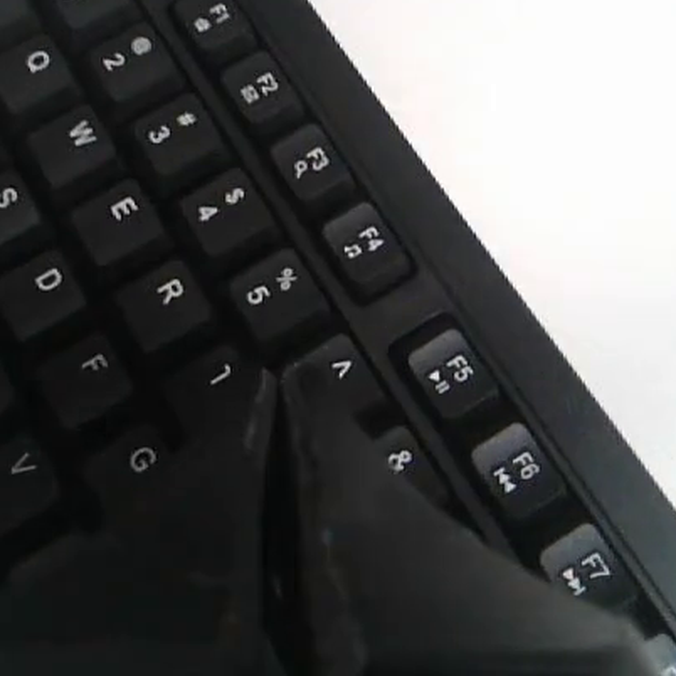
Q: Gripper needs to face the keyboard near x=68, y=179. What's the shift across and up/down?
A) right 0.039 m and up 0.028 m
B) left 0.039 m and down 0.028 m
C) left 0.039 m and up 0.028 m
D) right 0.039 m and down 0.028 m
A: C
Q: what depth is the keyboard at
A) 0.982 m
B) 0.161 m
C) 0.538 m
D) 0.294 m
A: B
